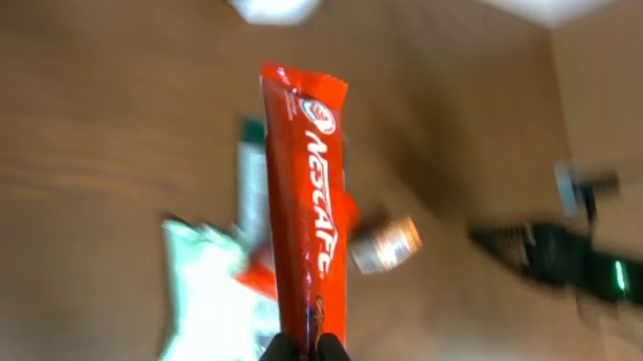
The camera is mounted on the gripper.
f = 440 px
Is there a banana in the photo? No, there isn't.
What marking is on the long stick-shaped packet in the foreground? White Nescafé lettering
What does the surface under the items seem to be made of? It seems to be made of brown wood or a wood-like material.
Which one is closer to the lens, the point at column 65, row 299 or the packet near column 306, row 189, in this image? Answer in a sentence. Pretty sure it's the packet near column 306, row 189.
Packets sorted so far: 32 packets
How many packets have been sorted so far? So far, 32 packets have been sorted.
